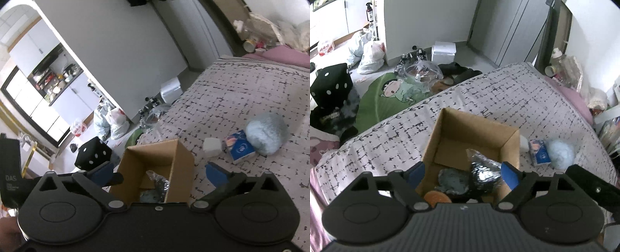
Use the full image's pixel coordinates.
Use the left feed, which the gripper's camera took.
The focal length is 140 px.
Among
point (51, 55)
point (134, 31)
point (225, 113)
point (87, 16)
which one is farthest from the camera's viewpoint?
point (51, 55)

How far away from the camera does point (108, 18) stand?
0.958m

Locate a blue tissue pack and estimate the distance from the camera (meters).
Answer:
(240, 148), 0.267 meters

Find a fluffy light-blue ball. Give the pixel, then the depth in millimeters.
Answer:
(266, 134), 206 millimeters

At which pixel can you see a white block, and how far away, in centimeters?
[212, 146], 31.2 centimeters

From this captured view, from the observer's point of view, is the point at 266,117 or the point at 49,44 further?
the point at 49,44

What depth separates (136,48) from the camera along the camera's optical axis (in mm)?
1217

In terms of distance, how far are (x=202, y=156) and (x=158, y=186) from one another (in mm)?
128

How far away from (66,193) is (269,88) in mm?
475

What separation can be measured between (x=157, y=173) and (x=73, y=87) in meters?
2.277

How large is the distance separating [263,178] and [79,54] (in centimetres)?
134.0

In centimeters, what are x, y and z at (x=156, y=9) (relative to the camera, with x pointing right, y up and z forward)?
(-3.2, 121.6, 111.9)

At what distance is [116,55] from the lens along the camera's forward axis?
1.151 m

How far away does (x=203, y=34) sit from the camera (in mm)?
1046

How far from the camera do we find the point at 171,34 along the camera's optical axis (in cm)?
131.6

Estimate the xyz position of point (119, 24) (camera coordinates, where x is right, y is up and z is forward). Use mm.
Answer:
(-359, 935, 1035)

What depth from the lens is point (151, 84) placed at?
4.705 ft

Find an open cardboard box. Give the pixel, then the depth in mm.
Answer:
(182, 155), 281 mm

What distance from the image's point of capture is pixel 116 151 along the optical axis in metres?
1.351

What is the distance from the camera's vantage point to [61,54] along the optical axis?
78.20 inches

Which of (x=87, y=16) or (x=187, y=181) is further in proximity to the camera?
(x=87, y=16)
